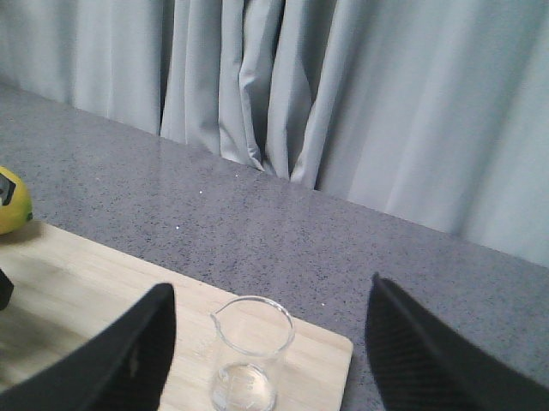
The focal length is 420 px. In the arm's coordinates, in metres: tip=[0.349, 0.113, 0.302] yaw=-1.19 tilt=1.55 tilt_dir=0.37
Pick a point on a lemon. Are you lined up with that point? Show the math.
Lemon: at (18, 194)
Where the gripper would land if it went straight down: below the picture
Gap right in the picture ≈ -0.201 m
Gap up in the picture ≈ 0.236 m
Picture right, in the arm's axes = (cos(yaw), sin(yaw)) = (cos(-1.19), sin(-1.19)) = (0.372, -0.928)
Picture up, in the arm's axes = (-sin(yaw), cos(yaw)) = (0.928, 0.372)
Move = gap right × picture right + gap up × picture up = -0.201 × (0.372, -0.928) + 0.236 × (0.928, 0.372) = (0.144, 0.274) m
New position = tip + move = (0.349, 0.113) + (0.144, 0.274) = (0.493, 0.387) m
Length of the move = √(0.144² + 0.274²) = 0.310 m
Lined up (within 0.02 m)? 0.310 ≥ 0.02, so no
